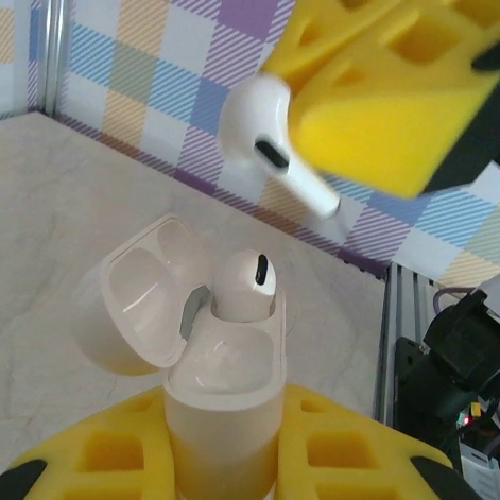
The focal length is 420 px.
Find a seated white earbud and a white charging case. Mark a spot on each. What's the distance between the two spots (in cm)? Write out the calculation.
Seated white earbud: at (244, 287), depth ≈ 9.2 cm
White charging case: at (142, 321), depth ≈ 7.2 cm
Offset across the image ≈ 1.9 cm
Depth offset = 9.2 - 7.2 = 2.0 cm
Straight-line distance = √(offset across the image² + depth offset²) = √(1.9² + 2.0²) = 2.8 cm
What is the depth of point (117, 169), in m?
0.71
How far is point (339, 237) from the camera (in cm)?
76.6
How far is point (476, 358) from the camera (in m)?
0.39
